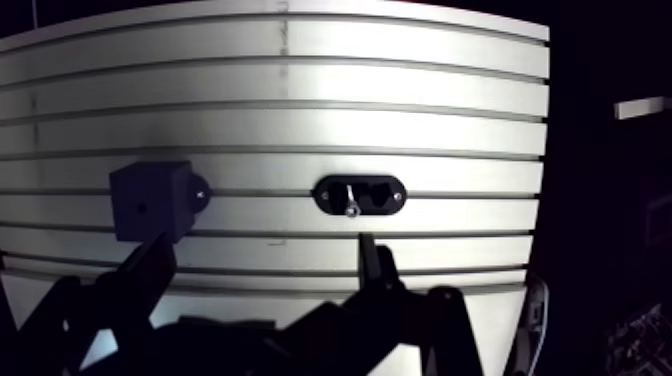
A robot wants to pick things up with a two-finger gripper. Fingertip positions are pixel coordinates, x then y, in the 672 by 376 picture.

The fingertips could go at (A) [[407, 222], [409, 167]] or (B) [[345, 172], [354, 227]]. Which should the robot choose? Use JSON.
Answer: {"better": "B", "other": "slips"}

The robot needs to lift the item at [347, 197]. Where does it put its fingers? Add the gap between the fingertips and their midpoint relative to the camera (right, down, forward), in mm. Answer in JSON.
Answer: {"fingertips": [[367, 226], [371, 171]], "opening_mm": 61, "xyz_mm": [41, 1, 415]}

